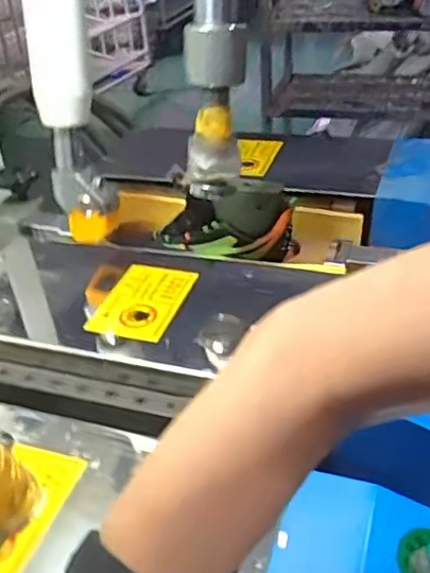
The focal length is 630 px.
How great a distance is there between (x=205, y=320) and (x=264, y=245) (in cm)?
11.6

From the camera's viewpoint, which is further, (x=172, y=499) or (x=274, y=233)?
(x=274, y=233)

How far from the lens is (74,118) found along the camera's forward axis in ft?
2.132

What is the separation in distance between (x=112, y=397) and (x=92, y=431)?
3.28 inches

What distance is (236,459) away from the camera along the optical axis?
0.822 feet

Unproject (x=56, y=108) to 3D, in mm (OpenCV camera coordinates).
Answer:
(-160, -176, 642)

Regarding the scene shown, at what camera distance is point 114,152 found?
113.4 centimetres

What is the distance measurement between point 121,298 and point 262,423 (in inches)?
16.70

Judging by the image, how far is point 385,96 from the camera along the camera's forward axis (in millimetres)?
1834

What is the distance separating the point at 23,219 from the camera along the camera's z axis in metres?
0.860

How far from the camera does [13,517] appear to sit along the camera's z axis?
0.320 meters

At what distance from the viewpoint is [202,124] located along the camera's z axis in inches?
24.15

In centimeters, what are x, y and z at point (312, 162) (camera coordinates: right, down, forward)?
(22.6, -28.5, 153.0)

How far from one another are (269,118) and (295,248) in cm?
108.6

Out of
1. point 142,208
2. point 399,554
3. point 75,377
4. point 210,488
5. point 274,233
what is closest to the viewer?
point 210,488

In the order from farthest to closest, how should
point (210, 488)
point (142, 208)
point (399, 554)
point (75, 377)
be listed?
point (142, 208)
point (75, 377)
point (399, 554)
point (210, 488)

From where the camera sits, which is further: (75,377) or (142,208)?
(142,208)

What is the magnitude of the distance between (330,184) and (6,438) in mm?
1189

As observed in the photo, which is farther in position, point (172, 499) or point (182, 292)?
point (182, 292)

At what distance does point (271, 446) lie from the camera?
25.2 centimetres

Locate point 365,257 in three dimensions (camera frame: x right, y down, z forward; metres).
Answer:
(0.178, -0.032, 0.766)

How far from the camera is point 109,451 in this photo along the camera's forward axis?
1.601ft

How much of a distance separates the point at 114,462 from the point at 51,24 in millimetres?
416
